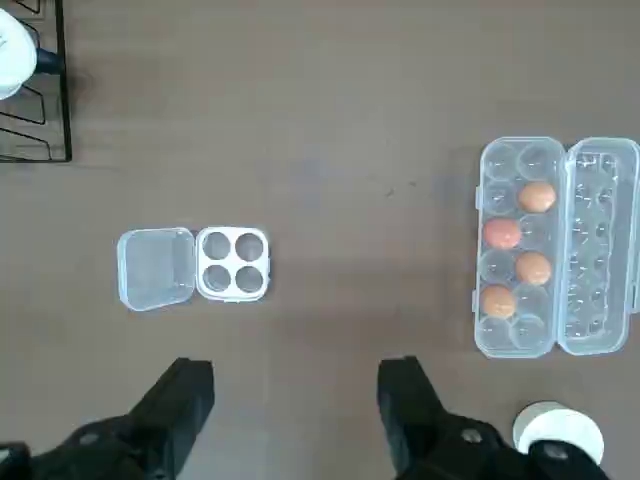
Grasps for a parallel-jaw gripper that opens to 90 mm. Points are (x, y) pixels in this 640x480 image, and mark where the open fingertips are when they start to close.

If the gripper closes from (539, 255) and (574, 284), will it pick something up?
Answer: No

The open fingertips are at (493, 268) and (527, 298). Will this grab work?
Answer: No

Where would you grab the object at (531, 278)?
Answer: [[521, 290], [538, 243]]

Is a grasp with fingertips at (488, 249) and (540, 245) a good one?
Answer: No

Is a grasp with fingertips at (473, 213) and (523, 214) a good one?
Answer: No

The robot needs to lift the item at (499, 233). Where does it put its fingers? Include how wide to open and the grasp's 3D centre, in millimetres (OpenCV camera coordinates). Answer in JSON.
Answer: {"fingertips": [[492, 256], [502, 210]], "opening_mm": 64, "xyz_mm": [240, -15, 531]}

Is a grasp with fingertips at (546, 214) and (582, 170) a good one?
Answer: No

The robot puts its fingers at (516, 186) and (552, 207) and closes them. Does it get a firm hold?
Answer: Yes

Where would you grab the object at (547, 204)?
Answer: [[531, 221], [533, 172]]

